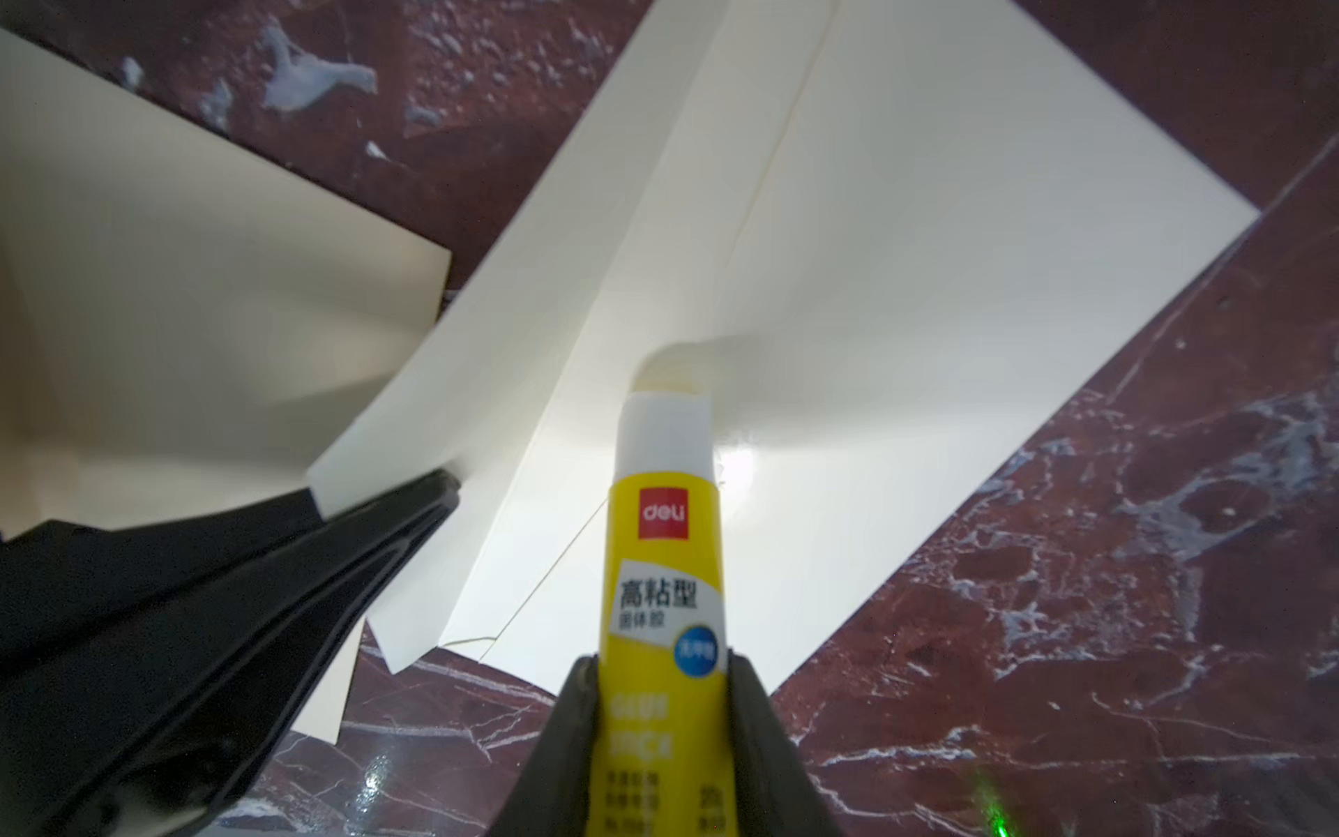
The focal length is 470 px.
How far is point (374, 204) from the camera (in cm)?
10.8
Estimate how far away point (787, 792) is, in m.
0.06
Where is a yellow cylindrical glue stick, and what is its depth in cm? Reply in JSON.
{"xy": [662, 762], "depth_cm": 7.1}
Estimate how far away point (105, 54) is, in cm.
9.9
